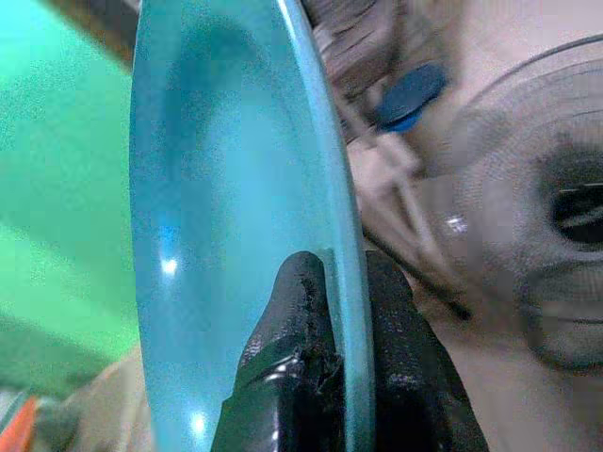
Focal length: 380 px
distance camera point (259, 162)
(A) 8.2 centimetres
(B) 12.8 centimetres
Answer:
B
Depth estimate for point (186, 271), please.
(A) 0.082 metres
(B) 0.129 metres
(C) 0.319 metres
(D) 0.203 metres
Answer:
D
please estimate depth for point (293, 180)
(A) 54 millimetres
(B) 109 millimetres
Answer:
B
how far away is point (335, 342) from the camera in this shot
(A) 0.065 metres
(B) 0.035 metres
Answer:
A
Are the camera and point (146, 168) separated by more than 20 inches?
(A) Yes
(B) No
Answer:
B
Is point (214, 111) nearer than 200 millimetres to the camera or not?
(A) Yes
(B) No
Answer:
A
